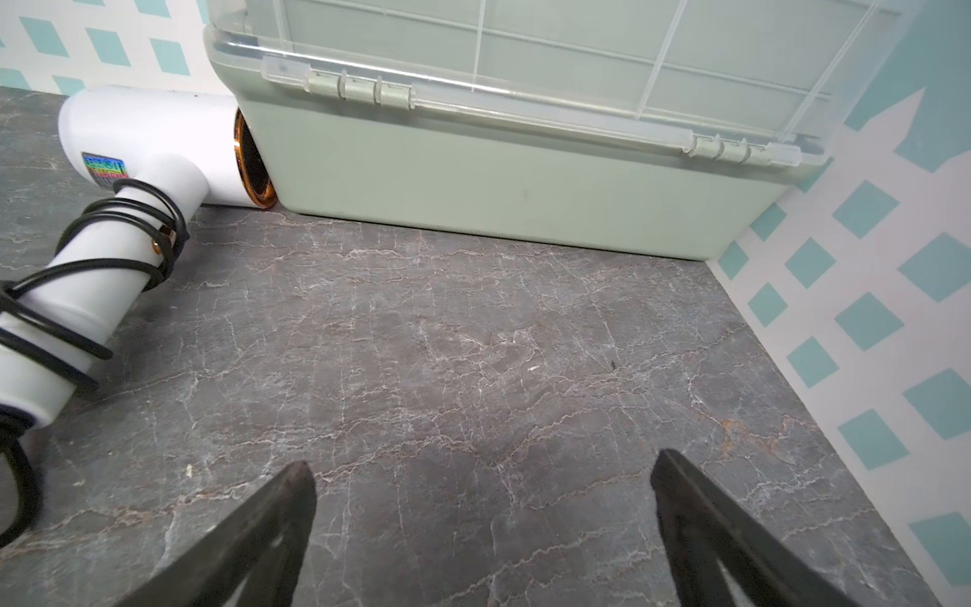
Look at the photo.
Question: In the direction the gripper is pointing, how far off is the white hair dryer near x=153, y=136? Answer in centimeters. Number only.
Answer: 18.0

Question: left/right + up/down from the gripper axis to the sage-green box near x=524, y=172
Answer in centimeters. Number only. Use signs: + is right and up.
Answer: (3.2, 5.1)

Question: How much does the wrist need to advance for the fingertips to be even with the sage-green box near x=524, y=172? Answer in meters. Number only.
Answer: 0.193

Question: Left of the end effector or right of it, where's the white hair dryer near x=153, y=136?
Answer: left

